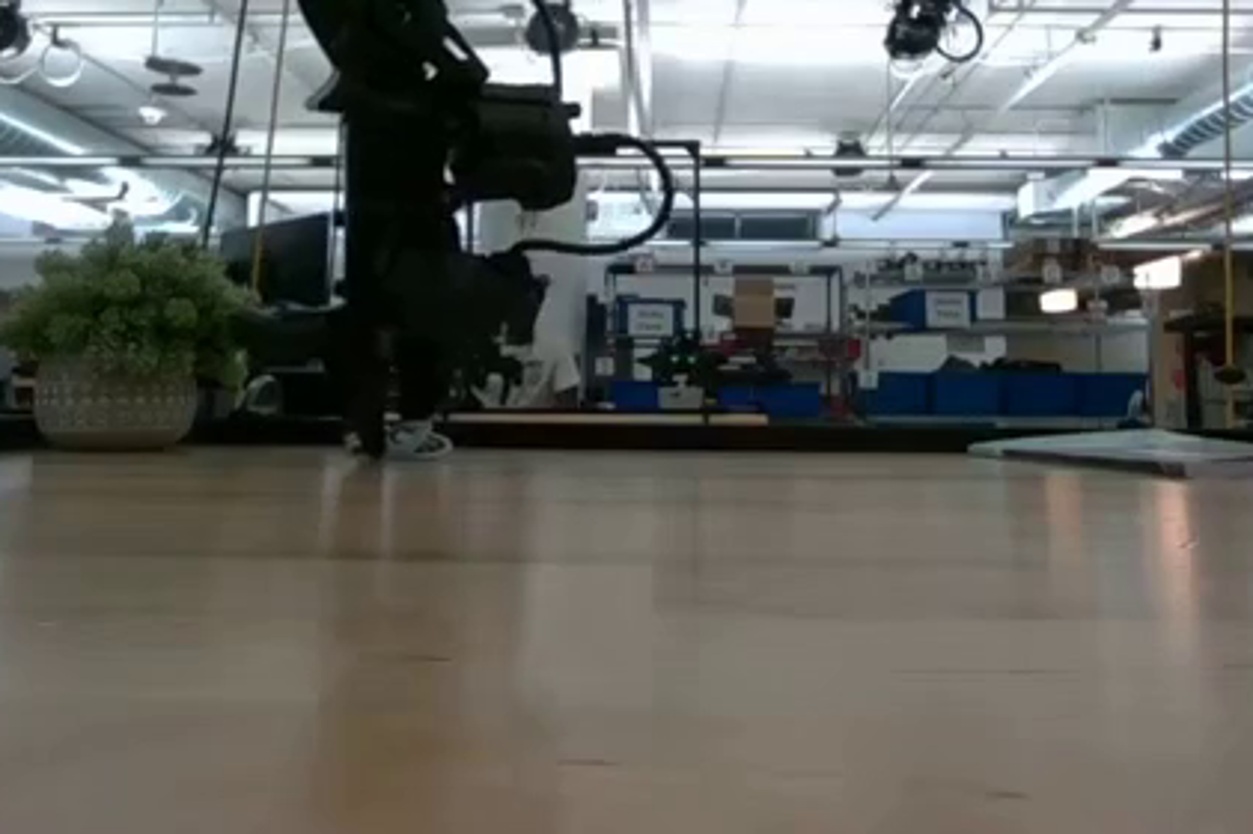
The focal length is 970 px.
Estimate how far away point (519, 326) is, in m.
0.613
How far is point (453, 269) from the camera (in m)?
0.538
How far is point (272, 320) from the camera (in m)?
0.498
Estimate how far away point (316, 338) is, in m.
0.508
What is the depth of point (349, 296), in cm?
56.0
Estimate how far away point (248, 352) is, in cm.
50.9
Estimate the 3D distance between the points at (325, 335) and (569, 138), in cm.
18.5
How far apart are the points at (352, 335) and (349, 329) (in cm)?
0.6
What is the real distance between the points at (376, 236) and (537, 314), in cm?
12.2
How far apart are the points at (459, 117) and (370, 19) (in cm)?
7.1
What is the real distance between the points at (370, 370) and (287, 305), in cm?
5.7
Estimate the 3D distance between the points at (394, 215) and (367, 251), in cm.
2.6
